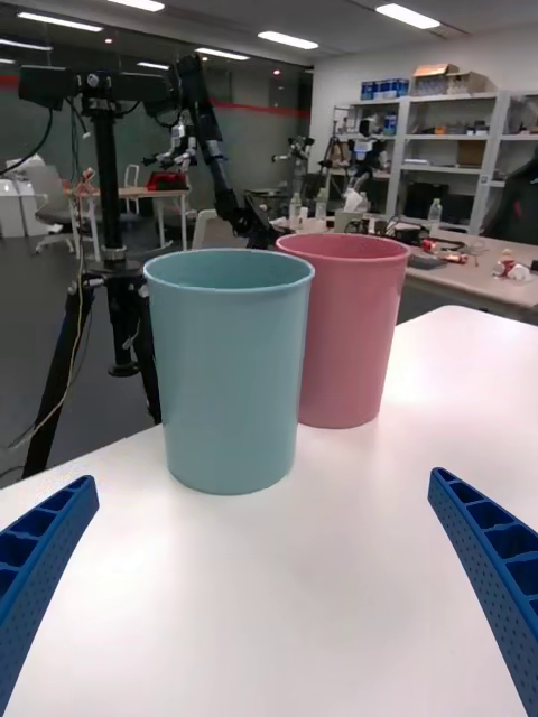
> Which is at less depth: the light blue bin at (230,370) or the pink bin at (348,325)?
The light blue bin
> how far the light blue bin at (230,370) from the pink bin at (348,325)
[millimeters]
179 millimeters
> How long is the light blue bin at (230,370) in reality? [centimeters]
26.9 centimeters
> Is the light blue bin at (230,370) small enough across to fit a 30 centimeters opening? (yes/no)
Yes
